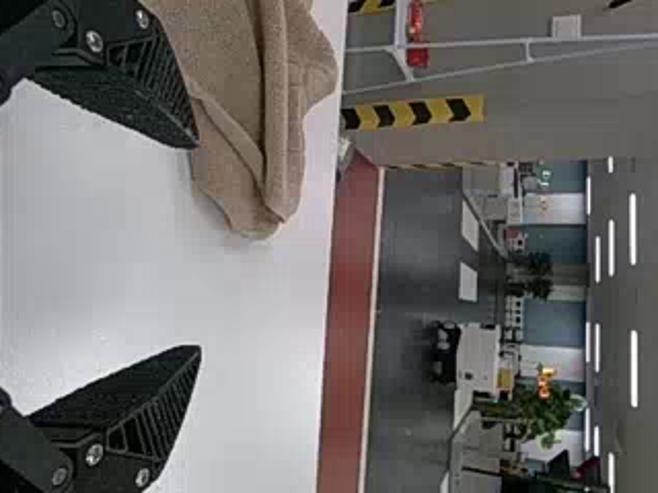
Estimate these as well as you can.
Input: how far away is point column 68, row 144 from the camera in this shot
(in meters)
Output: 0.26
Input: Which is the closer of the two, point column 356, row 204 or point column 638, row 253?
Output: point column 356, row 204
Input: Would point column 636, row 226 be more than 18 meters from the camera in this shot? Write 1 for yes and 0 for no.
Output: 0
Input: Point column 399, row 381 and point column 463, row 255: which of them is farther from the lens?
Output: point column 463, row 255
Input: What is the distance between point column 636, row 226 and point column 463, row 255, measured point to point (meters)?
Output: 3.32
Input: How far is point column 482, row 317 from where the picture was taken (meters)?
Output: 8.45
